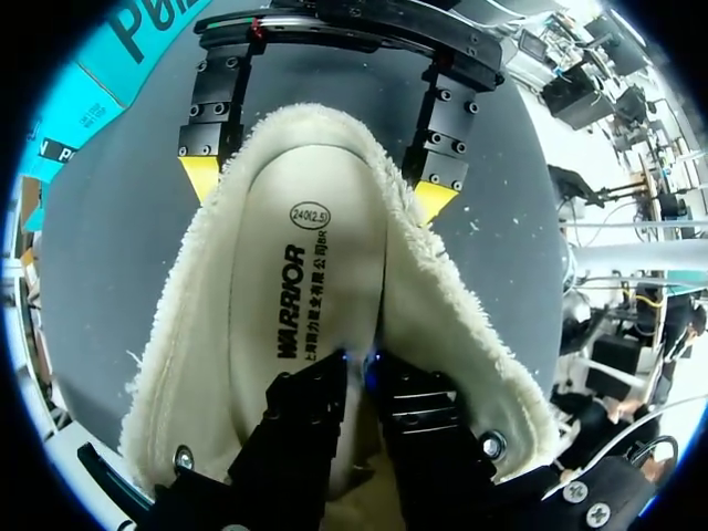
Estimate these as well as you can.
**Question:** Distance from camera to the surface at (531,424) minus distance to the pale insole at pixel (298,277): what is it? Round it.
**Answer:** -5 cm

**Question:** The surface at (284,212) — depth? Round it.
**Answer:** 9 cm

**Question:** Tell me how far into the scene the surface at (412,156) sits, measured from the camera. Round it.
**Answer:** 9 cm

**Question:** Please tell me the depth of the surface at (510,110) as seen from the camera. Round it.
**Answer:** 14 cm

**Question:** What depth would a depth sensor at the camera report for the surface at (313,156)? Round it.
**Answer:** 9 cm

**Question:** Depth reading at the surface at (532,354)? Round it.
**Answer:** 14 cm

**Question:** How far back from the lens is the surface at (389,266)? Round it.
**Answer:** 10 cm

